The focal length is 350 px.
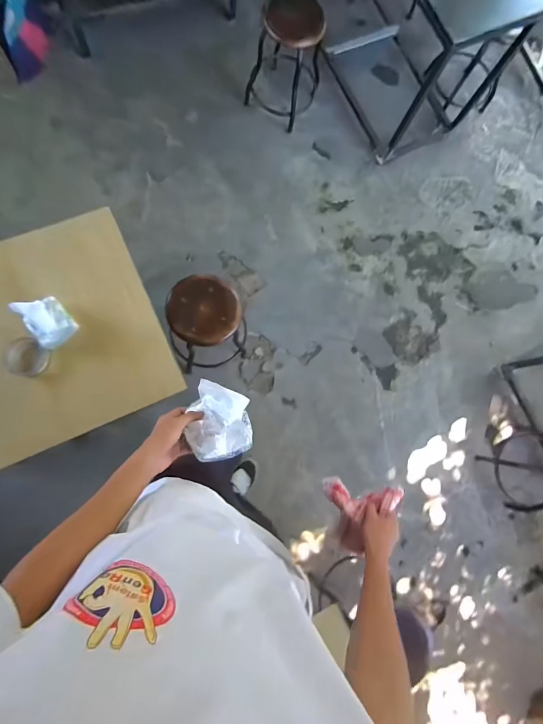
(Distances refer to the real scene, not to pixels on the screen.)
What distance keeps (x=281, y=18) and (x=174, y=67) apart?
2.011ft

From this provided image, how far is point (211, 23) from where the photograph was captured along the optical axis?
5.500ft

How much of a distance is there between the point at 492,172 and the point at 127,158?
5.873 feet

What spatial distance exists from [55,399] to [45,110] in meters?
1.329

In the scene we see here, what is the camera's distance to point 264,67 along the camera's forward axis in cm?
164.8

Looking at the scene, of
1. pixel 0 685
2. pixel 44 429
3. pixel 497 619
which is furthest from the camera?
pixel 497 619

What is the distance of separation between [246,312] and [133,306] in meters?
0.611

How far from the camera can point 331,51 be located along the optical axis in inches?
70.71

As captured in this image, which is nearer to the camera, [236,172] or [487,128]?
[236,172]

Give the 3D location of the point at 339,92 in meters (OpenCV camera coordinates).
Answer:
(0.332, -1.317, 1.707)

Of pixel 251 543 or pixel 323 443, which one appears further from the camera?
pixel 323 443

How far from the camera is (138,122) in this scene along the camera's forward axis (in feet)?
5.204

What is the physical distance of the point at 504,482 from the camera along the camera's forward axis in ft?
5.017

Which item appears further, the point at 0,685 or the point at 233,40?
the point at 233,40

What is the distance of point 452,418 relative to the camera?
1573mm

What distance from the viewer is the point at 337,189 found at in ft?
5.538

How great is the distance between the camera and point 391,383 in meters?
1.576

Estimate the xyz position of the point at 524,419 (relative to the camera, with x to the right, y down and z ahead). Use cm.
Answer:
(116.0, 26.3, 160.3)

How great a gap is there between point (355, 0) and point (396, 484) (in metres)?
2.407

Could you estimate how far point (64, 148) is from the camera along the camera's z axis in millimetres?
1519

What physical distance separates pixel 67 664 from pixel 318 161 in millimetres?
1894

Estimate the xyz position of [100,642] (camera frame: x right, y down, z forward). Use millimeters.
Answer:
(-109, 179, 223)

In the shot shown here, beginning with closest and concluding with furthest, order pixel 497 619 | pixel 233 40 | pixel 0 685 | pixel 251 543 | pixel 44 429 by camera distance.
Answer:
pixel 0 685 → pixel 251 543 → pixel 44 429 → pixel 497 619 → pixel 233 40
